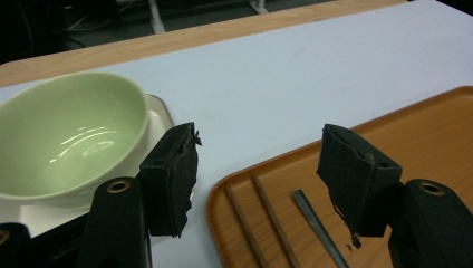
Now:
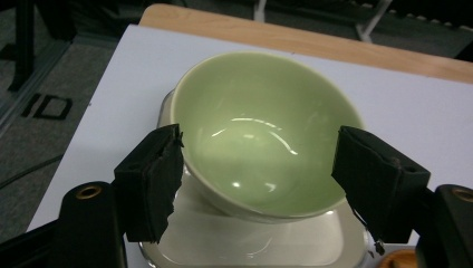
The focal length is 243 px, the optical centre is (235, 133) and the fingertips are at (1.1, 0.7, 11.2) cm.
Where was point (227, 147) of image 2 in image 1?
[75, 163]
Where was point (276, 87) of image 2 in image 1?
[97, 96]
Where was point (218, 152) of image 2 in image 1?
[67, 170]
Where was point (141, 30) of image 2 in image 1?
out of view
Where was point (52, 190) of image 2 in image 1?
out of view
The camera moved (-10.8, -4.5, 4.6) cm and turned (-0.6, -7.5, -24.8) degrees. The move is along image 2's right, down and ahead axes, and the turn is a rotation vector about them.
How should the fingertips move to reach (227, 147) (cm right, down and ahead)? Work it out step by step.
In image 1: (75, 163)
Lens distortion: small
With the camera's turn undone = (75, 163) rotated by (0.6, 7.5, 24.8) degrees = (119, 100)
Shift in x = 119 - 227 = -108 px
Pixels from centre = 119 - 235 = -116 px
Depth = (focal length × move right - pixels from centre × move ahead) / shift = (243 × (-10.8) - (-116) × 4.6) / (-108) = (-2624.4 - (-533.6)) / (-108) = -2090.8 / (-108) = 19.4 cm
Right of the camera = (x - centre x) × depth / focal length = (227 - 235) × 19.4 / 243 = -0.6 cm
Down from the camera = (y - centre y) × depth / focal length = (147 - 133) × 19.4 / 243 = 1.1 cm
Offset = (right, down, depth) - fingertips = (-0.6, 1.1, 19.4) - (1.1, 0.7, 11.2) = (-1.7, 0.4, 8.2) cm
If I closed now, would that point be between the fingertips? no
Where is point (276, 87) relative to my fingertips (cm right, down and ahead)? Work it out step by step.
In image 1: (97, 96)
Lens distortion: small
With the camera's turn undone = (97, 96) rotated by (0.6, 7.5, 24.8) degrees = (162, 51)
Shift in x = 162 - 276 = -114 px
Pixels from centre = 162 - 235 = -73 px
Depth = (focal length × move right - pixels from centre × move ahead) / shift = (243 × (-10.8) - (-73) × 4.6) / (-114) = (-2624.4 - (-335.8)) / (-114) = -2288.6 / (-114) = 20.1 cm
Right of the camera = (x - centre x) × depth / focal length = (276 - 235) × 20.1 / 243 = 3.4 cm
Down from the camera = (y - centre y) × depth / focal length = (87 - 133) × 20.1 / 243 = -3.8 cm
Offset = (right, down, depth) - fingertips = (3.4, -3.8, 20.1) - (1.1, 0.7, 11.2) = (2.3, -4.5, 8.9) cm
If I closed now, would that point be between the fingertips? no
